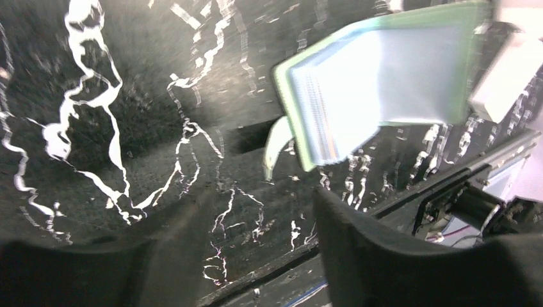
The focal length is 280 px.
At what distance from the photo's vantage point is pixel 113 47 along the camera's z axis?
5.57 inches

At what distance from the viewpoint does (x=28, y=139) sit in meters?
0.140

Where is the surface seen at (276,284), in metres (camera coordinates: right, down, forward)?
(0.011, 0.150, 0.322)

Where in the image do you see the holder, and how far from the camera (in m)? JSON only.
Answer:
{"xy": [384, 84], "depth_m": 0.232}

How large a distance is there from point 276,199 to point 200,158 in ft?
0.295

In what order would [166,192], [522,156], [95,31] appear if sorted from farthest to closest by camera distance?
[522,156]
[166,192]
[95,31]

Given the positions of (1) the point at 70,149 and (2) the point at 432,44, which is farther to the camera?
(2) the point at 432,44

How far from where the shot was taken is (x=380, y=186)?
1.128 ft

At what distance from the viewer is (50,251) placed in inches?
1.62

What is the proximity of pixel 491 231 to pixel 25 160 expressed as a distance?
557 mm

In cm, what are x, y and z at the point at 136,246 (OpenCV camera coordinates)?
(-3.1, 2.1, 6.5)

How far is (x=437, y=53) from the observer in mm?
199

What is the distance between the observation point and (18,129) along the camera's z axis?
136 millimetres

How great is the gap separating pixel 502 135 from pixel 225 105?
0.548 meters

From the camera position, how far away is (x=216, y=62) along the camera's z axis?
0.173 meters

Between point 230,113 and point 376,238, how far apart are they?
0.140m

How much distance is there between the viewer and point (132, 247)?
0.208 feet

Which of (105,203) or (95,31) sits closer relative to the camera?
(95,31)
